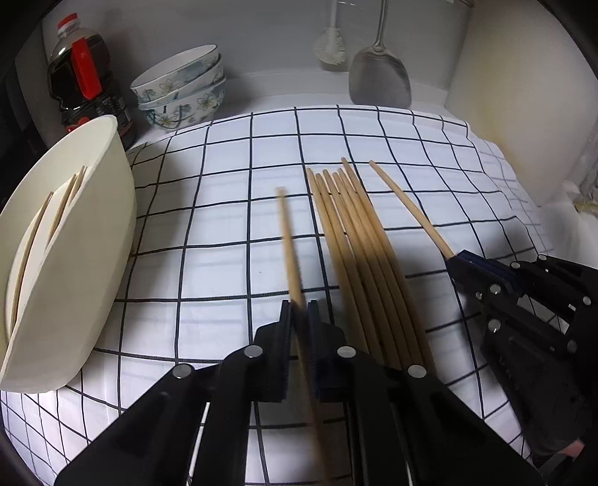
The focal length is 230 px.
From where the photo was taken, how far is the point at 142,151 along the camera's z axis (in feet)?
0.67

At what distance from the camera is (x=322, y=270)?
143 mm

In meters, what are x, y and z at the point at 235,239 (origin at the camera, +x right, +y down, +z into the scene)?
(-0.044, -0.007, 0.154)

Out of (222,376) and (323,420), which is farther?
(323,420)

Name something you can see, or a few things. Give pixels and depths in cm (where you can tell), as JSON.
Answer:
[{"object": "checked cloth", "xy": [232, 209], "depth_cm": 16.8}, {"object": "cream holder", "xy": [67, 262]}]

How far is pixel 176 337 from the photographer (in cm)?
11.8

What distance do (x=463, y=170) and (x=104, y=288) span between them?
350 mm

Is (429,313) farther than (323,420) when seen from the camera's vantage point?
Yes

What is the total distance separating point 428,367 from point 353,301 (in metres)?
0.06

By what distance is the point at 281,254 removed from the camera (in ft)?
0.49

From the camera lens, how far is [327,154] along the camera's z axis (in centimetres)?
20.2

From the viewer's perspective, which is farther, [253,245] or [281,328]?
[253,245]

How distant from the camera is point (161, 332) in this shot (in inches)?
4.66

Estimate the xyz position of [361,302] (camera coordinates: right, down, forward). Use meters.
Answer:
(0.037, 0.031, 0.130)

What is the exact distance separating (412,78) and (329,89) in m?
0.16

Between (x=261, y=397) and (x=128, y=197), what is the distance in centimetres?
16.1

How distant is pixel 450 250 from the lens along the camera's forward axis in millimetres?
149

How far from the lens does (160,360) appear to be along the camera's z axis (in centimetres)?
10.9
